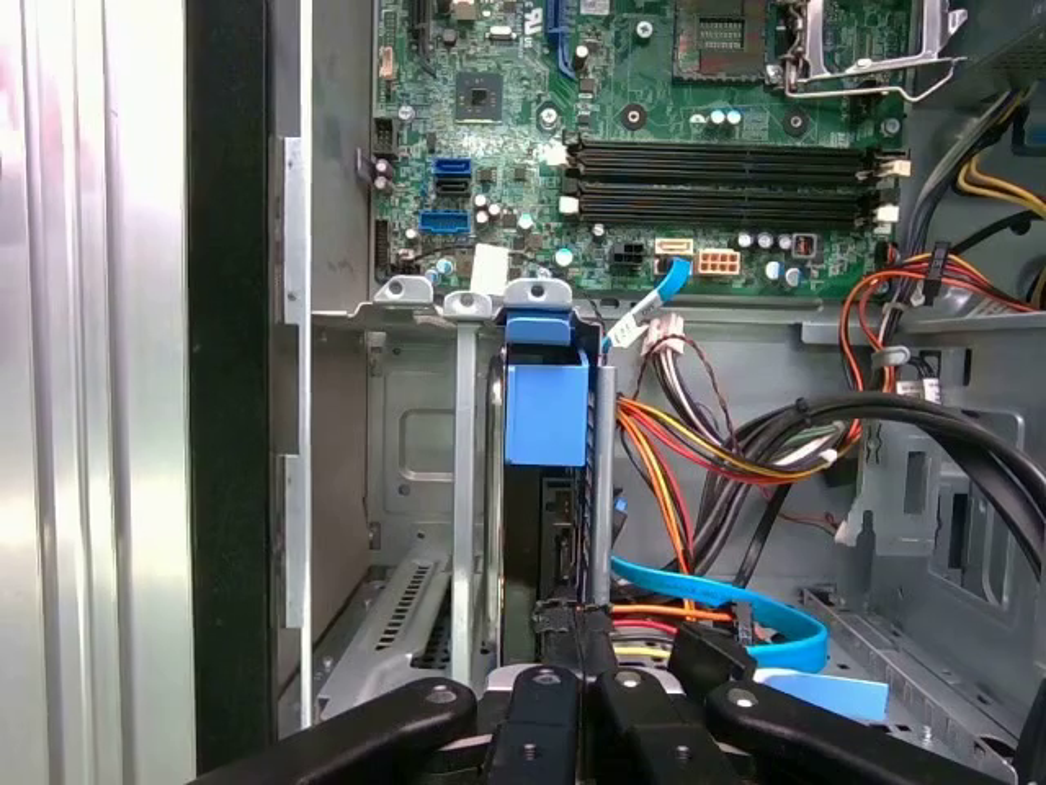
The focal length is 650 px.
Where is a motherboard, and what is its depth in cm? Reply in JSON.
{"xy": [600, 139], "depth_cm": 29.8}
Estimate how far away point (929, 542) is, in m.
0.268
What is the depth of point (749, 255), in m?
0.300
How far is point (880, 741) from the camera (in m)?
0.094
